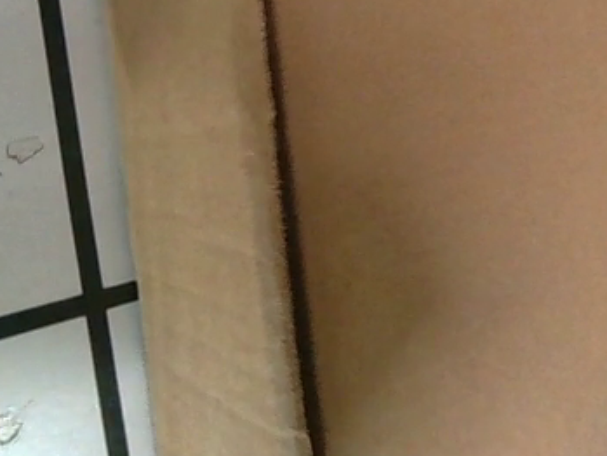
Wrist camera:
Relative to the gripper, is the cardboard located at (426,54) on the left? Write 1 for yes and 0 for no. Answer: 0
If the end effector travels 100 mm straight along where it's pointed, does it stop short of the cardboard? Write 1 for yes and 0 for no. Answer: 0
